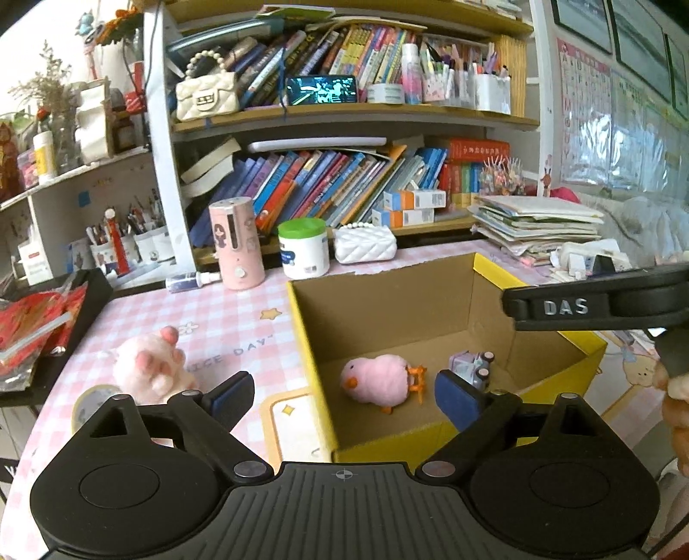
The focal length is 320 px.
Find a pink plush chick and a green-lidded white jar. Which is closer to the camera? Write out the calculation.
Pink plush chick: pixel (377, 379), depth ~ 31.2 cm
Green-lidded white jar: pixel (302, 248), depth ~ 58.0 cm
Compare the depths: 31.2 < 58.0
Answer: pink plush chick
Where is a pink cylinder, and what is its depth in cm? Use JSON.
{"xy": [237, 244], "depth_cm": 54.9}
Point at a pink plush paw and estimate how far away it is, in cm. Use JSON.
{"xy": [149, 366], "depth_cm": 26.3}
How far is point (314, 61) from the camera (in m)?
0.569
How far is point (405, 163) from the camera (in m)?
0.747
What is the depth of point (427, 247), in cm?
73.9
